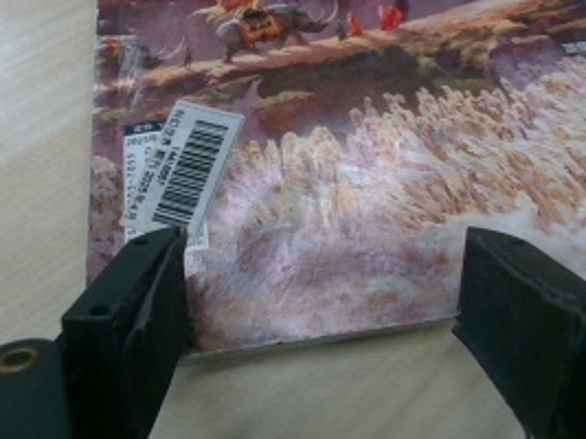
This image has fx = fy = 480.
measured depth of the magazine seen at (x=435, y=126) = 0.120m
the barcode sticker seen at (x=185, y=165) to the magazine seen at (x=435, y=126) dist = 0.063m
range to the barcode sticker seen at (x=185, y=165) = 0.115m
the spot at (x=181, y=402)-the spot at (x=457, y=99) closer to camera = the spot at (x=181, y=402)
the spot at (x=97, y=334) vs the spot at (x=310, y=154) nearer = the spot at (x=97, y=334)
